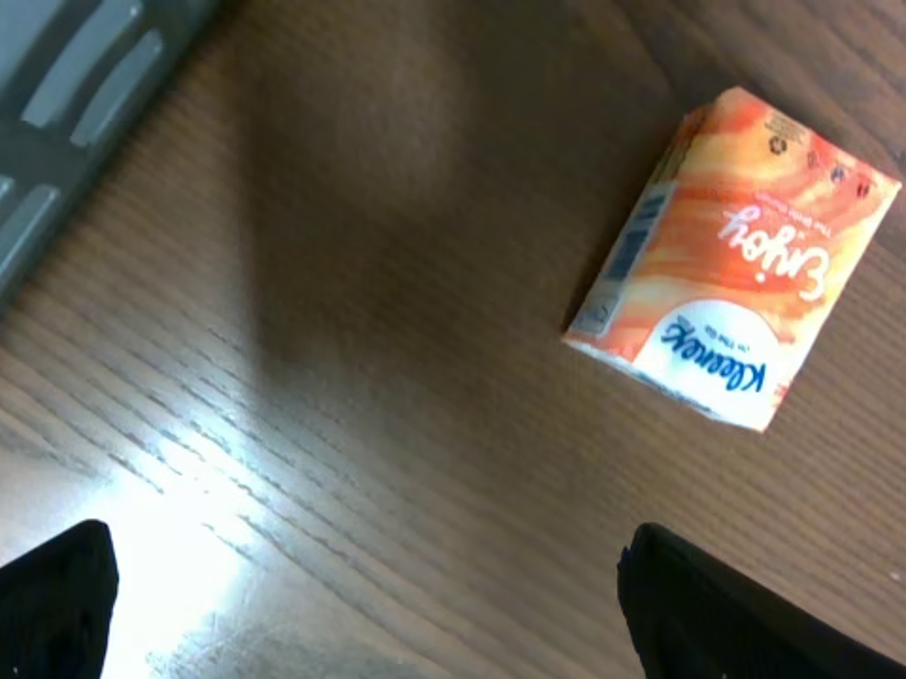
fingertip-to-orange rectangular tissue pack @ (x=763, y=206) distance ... 5.3 inches
